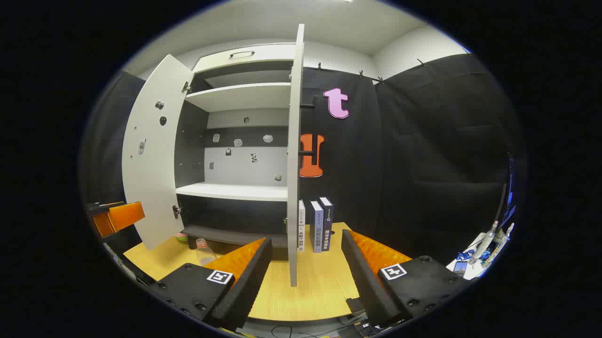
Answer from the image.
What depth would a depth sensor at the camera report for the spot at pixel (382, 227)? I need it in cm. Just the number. 91.5
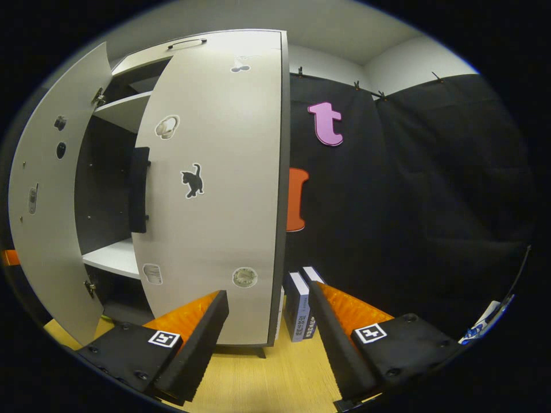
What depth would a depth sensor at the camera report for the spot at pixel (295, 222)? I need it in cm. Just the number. 79.8
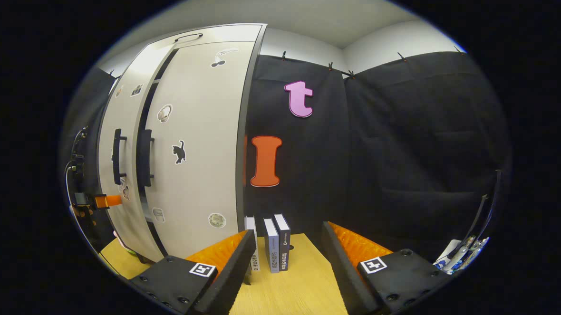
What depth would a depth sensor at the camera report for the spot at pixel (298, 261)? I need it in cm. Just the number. 52.2
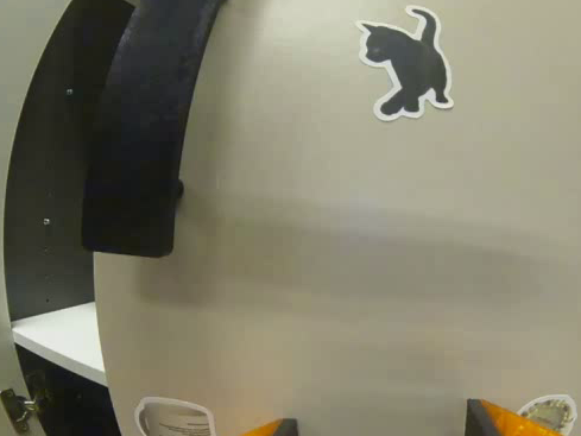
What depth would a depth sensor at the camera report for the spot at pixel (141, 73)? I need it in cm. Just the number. 11.4
